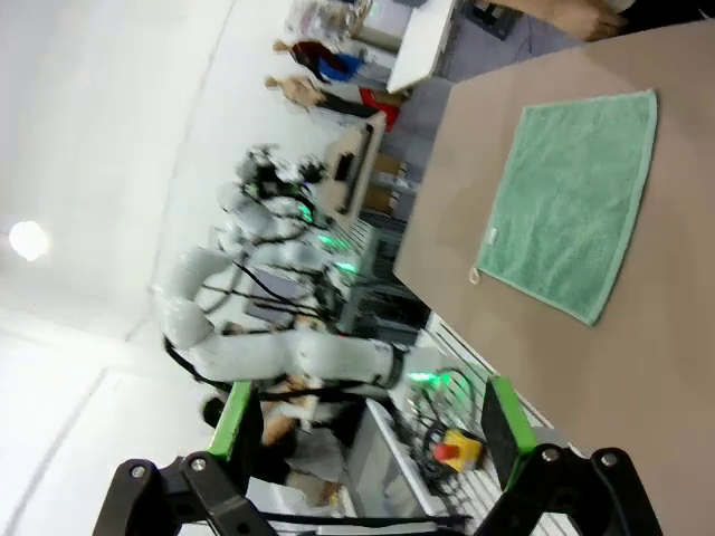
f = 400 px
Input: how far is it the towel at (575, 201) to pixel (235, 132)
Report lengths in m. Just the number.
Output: 4.82
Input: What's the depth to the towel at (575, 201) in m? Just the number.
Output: 0.54
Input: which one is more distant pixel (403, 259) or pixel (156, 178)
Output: pixel (156, 178)
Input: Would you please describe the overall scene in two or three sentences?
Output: The view is turned sideways and shows a busy indoor workspace with white robot arms, cables and assorted equipment on the left and in the middle. A brown tabletop with a light green towel on it fills the right side. Black gripper fingers with green pads reach in from the bottom edge.
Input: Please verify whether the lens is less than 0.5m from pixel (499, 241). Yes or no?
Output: No.
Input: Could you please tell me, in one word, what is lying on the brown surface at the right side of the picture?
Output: Towel
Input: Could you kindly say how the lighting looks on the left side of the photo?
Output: Very bright and washed out
